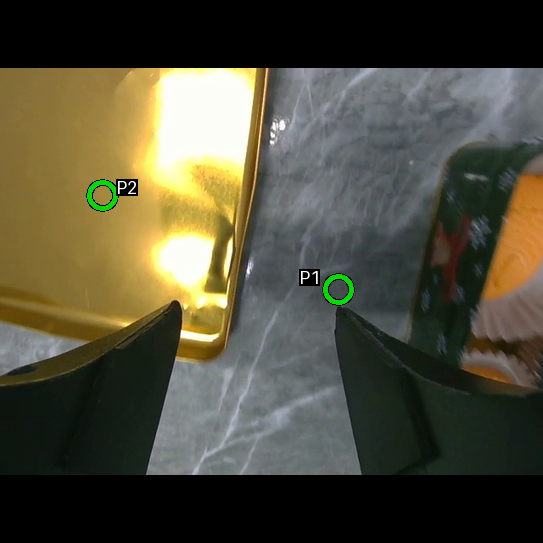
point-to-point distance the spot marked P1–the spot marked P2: 13.2 centimeters
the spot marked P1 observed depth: 17.6 centimeters
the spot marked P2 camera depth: 17.0 centimeters
